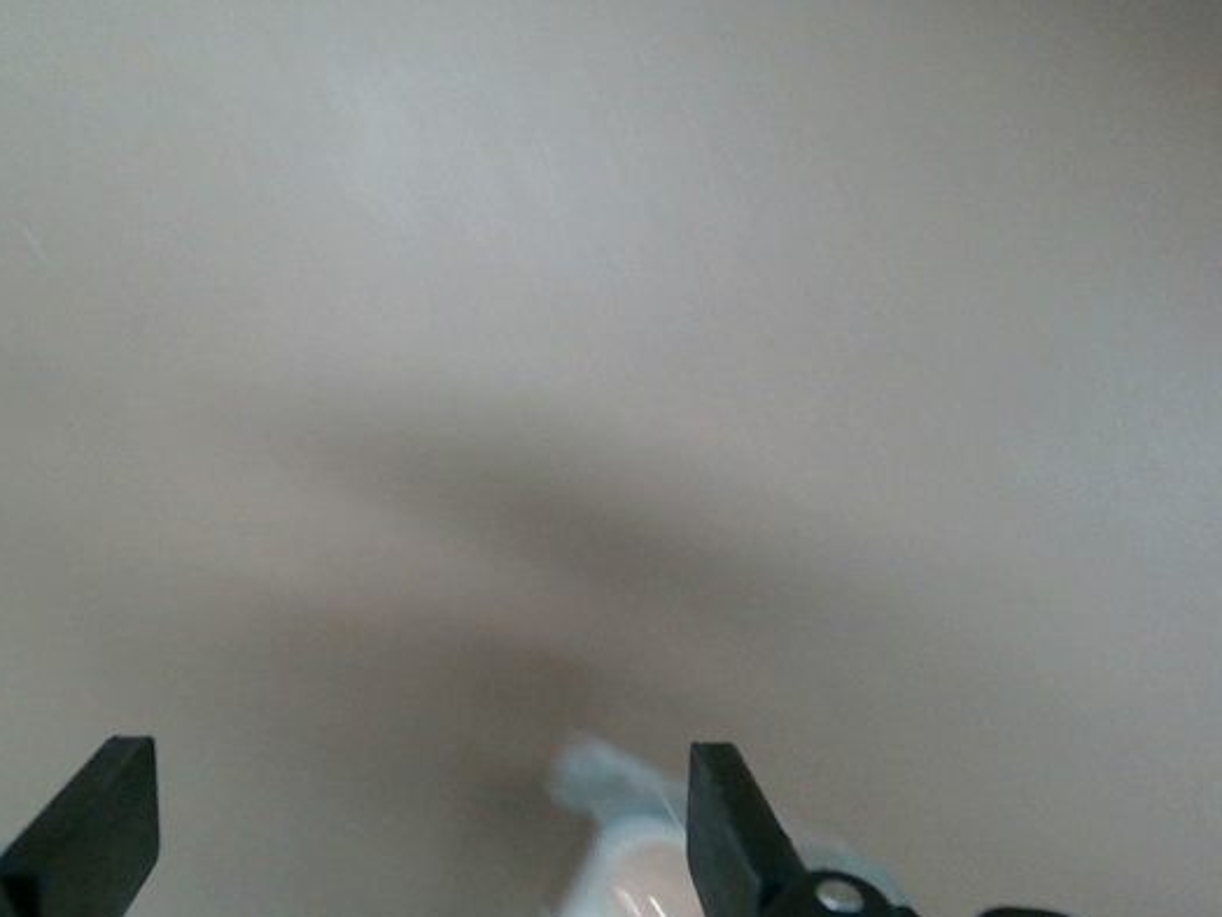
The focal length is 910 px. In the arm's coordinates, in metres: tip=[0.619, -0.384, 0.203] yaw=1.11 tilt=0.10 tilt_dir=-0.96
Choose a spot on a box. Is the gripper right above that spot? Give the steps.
Box: pixel (628, 899)
Going straight down, the gripper lands at: (484, 476)
Error right in the image: about 0.056 m
Error up in the image: about -0.154 m
Image right, in the arm's axes = (cos(yaw), sin(yaw)) = (cos(1.11), sin(1.11)) = (0.445, 0.896)
Image up, in the arm's axes = (-sin(yaw), cos(yaw)) = (-0.896, 0.445)
Move = error right * image right + error up * image up = 0.056 * (0.445, 0.896) + (-0.154) * (-0.896, 0.445) = (0.163, -0.018) m
Goal = tip + move = (0.619, -0.384) + (0.163, -0.018) = (0.782, -0.402) m
Distance to move = sqrt(0.163^2 + (-0.018)^2) = 0.164 m
Lined up (within 0.02 m)? 0.164 >= 0.02, so no
